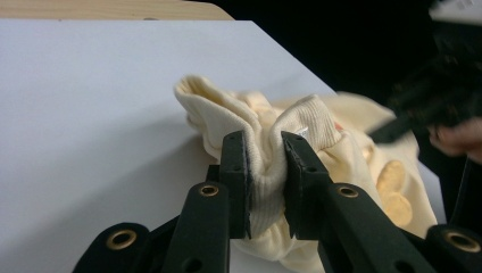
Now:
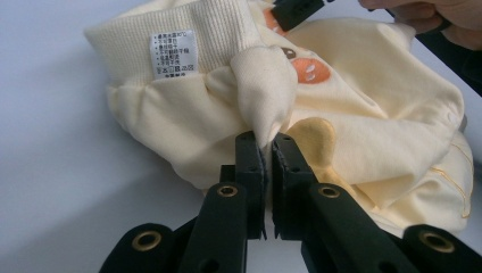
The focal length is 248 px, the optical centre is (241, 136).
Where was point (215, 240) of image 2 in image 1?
on the gripper
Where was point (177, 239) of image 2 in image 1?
on the gripper
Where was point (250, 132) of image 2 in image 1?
moved
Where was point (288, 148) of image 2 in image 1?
on the gripper
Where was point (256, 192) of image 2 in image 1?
on the gripper
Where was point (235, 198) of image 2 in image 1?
on the gripper
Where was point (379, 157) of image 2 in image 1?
out of view
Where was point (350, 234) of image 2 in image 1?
on the gripper
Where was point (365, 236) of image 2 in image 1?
on the gripper
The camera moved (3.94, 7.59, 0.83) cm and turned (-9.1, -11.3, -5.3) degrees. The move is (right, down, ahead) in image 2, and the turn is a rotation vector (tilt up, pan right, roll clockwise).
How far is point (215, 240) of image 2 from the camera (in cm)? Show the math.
Same point in image 1: it moves with the camera, so can't triangulate
Depth by eye ≈ 5.4 cm
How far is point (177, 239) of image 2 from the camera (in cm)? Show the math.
Same point in image 1: it moves with the camera, so can't triangulate
Depth by eye ≈ 5.9 cm
